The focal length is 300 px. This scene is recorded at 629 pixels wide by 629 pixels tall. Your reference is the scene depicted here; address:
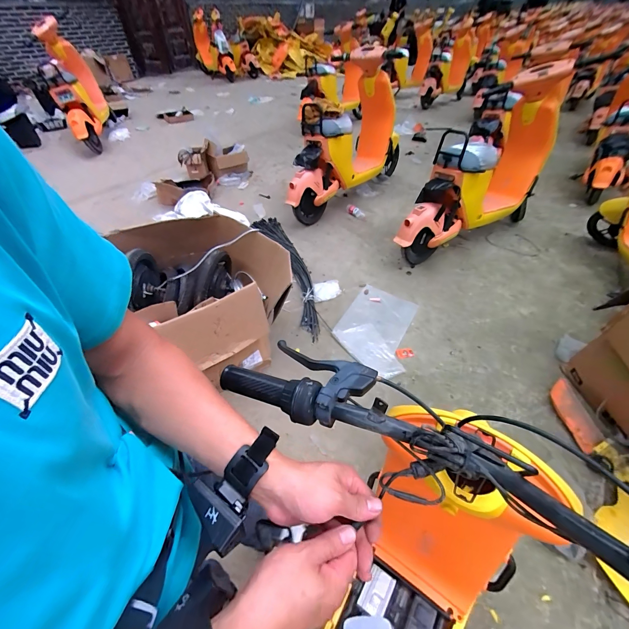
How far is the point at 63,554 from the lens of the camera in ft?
0.61

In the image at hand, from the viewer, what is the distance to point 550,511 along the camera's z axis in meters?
0.28

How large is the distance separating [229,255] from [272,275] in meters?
0.26

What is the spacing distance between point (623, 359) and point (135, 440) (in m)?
1.75

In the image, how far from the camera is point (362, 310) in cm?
181.9

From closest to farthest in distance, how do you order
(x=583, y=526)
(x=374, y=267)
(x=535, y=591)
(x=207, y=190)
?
(x=583, y=526)
(x=535, y=591)
(x=374, y=267)
(x=207, y=190)

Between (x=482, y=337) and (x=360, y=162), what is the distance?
1840 mm

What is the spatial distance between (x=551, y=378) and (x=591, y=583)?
85.4 centimetres

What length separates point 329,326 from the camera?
5.554ft

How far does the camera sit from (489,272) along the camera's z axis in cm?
208.0

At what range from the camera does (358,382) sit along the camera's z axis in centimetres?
37.2

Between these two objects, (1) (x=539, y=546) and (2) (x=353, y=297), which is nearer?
(1) (x=539, y=546)

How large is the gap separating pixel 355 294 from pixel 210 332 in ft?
3.52

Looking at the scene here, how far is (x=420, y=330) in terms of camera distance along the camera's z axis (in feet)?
5.72

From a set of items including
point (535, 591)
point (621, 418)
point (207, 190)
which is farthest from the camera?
point (207, 190)

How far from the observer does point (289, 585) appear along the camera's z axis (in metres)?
0.25

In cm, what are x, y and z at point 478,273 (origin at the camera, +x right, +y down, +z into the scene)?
(115.5, -28.6, 208.0)

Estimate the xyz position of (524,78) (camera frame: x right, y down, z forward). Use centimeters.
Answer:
(130.9, -147.1, 184.4)

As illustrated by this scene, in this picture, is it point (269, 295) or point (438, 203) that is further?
point (438, 203)

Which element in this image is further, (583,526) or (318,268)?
(318,268)

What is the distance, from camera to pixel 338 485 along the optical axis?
12.23 inches

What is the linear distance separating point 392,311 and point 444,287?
0.45 metres

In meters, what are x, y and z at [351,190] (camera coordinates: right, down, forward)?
(0.331, -1.109, 2.660)
